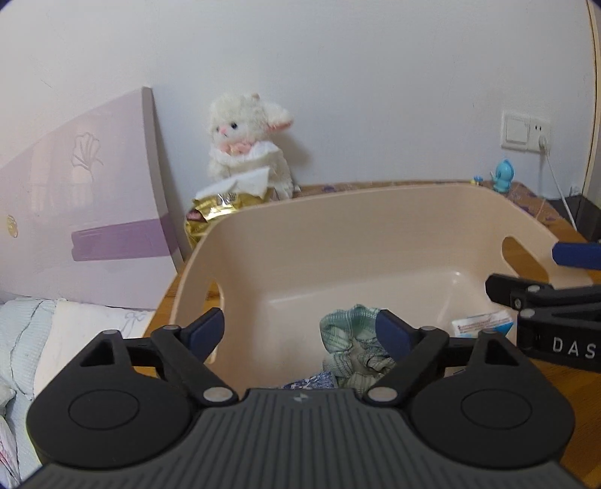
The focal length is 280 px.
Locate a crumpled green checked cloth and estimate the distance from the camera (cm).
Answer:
(353, 338), 21.3 cm

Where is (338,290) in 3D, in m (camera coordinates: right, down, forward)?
(0.042, 0.050, 0.310)

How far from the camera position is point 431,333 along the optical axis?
3.67 inches

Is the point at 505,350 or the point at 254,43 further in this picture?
the point at 254,43

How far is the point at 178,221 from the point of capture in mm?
630

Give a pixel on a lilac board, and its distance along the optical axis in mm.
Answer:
(94, 211), 550 mm

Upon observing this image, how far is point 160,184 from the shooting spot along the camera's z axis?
548 millimetres

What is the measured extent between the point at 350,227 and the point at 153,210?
0.45m

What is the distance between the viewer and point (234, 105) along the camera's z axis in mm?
420

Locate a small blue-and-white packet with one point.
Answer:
(480, 325)

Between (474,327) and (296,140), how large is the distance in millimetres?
473

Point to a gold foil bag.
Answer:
(214, 215)

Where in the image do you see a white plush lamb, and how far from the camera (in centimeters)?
(248, 143), 44.7 centimeters

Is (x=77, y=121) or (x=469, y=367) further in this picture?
(x=77, y=121)

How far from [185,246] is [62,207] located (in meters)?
0.39

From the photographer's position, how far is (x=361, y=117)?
50.5cm

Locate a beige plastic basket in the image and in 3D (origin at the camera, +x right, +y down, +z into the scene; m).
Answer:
[338,225], at (0.037, -0.020, 0.276)

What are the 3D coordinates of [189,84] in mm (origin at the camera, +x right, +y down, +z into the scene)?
(-229, -332, 476)

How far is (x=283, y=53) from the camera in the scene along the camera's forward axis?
441 millimetres

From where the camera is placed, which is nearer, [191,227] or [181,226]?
[191,227]

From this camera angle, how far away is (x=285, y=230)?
0.27m

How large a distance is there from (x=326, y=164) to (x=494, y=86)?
0.43m

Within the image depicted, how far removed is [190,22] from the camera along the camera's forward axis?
396 millimetres
